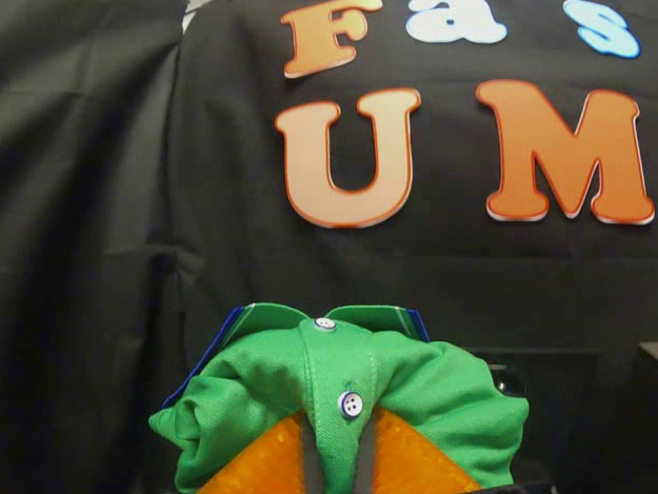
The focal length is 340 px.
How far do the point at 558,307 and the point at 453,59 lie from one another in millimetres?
632

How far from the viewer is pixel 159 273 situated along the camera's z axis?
748mm

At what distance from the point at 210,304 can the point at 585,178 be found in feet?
2.925

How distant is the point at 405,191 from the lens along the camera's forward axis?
0.663m

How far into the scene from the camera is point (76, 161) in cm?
56.5

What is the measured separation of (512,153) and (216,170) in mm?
678

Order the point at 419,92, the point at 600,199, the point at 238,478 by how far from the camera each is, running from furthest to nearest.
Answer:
the point at 419,92 → the point at 600,199 → the point at 238,478

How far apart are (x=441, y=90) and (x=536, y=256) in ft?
1.414

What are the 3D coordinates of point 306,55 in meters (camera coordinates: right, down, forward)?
(-0.060, -0.569, 0.761)

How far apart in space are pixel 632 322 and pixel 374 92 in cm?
78.5

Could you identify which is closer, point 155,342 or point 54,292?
point 54,292

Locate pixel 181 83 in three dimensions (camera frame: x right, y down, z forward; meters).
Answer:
(-0.405, -0.521, 0.788)

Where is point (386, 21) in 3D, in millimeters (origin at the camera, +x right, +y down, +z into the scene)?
(138, -658, 683)

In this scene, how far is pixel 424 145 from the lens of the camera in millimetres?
644

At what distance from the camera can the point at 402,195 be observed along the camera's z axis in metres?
0.666

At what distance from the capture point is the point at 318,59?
749 mm

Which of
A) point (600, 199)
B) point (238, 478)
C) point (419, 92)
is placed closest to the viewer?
point (238, 478)

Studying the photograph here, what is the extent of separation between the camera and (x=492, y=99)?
58.5 centimetres

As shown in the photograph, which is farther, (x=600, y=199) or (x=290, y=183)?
(x=290, y=183)

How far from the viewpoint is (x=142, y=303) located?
2.301ft

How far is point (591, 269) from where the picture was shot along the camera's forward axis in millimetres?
518

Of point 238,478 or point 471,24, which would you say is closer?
point 238,478

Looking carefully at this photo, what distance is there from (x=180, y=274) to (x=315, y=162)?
440mm
